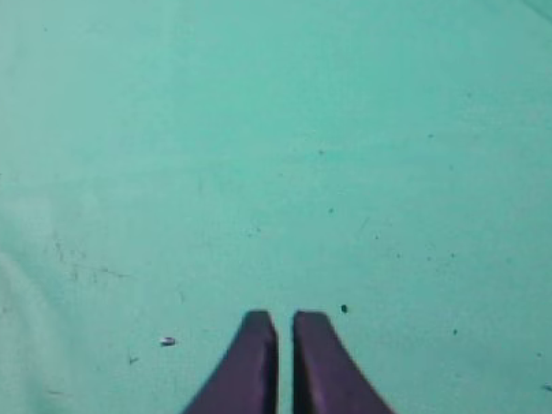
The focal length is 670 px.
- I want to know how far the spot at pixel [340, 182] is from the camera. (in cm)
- around 34 cm
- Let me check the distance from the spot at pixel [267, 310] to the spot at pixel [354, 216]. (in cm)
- around 7 cm
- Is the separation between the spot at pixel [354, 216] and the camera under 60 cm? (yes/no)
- yes
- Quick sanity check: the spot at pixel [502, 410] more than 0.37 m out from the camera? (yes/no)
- no
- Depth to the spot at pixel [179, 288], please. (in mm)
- around 297 mm
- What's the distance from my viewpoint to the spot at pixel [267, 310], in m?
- around 0.28 m
